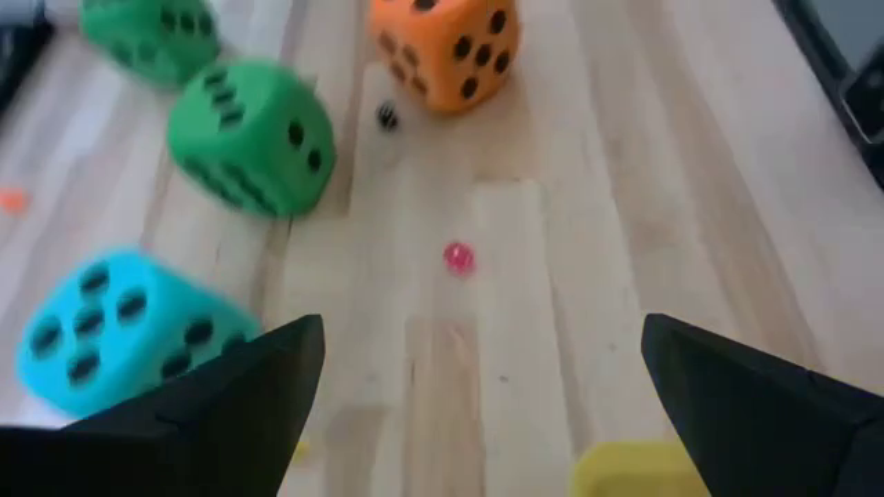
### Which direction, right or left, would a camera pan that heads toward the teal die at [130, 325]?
Left

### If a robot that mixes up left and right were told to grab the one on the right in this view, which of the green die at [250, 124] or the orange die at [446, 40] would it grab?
The green die

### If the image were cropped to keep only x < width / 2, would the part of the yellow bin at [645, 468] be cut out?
Yes

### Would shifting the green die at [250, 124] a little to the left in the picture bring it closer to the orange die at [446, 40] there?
No

